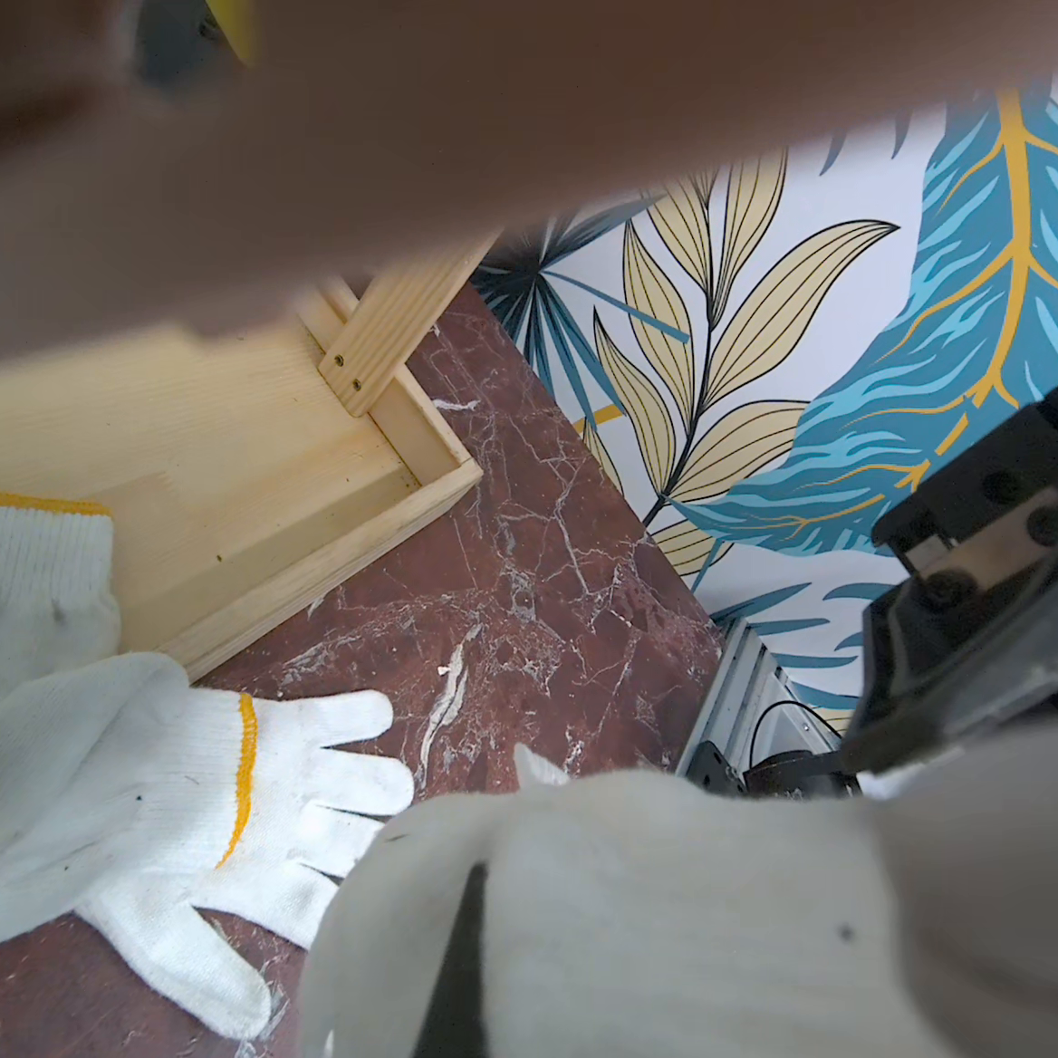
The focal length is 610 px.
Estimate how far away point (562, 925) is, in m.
0.08
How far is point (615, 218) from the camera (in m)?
0.66
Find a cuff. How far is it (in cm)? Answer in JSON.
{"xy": [10, 545], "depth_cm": 28.6}
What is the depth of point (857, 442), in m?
0.61
